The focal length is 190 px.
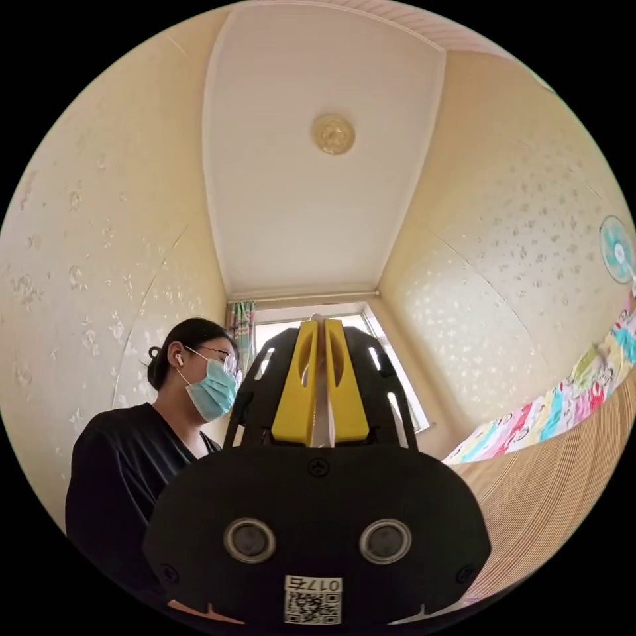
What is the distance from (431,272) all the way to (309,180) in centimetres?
179.6

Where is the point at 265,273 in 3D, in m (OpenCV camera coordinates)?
(-0.750, -0.726, 2.511)

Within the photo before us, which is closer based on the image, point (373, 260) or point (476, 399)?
point (476, 399)

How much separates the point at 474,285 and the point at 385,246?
4.831 feet

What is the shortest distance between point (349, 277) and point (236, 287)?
5.857 feet

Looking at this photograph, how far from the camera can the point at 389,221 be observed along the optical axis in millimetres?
2240

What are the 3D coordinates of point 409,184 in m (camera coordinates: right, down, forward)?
(1.165, -1.780, 1.800)

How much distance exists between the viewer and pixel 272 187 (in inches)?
63.44

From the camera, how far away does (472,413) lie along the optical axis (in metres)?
1.538

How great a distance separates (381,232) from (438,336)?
5.251 ft

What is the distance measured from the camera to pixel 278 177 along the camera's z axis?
5.033ft

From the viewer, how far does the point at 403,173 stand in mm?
1675

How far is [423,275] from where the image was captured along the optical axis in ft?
7.168

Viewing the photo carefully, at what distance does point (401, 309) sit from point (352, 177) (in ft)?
6.375

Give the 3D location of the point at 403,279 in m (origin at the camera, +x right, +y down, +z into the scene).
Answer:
(1.271, -0.663, 2.546)

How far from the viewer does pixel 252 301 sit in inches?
106.62

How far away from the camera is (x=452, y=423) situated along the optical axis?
1741mm

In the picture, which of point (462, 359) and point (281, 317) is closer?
point (462, 359)

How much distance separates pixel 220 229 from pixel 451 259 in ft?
8.740

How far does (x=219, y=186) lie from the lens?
1.435 m
